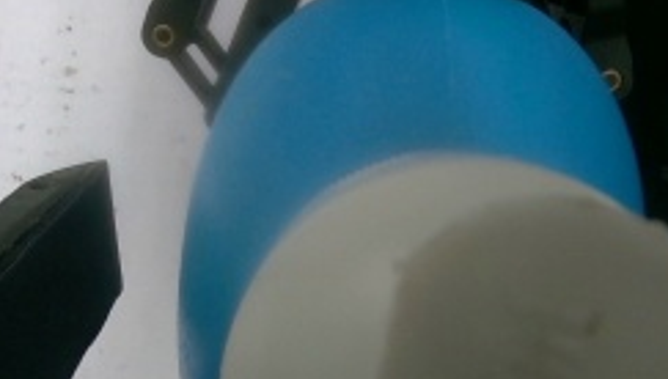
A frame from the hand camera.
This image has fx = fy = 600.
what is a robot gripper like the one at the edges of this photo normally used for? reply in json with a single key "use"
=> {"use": "grasping and holding objects"}
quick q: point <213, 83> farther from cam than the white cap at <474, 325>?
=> yes
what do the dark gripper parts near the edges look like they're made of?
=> black plastic, probably
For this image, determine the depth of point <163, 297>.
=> about 326 mm
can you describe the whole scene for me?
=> a close-up, slightly blurry view shows a rounded blue object with a big whitish round part in front of it, partly in shadow. dark gripper parts show around the edges, some with small brass-colored rings. the background on the left is a pale surface with some dark specks.
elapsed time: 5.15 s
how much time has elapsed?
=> 5.15 seconds have elapsed.
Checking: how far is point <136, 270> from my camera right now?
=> about 323 mm
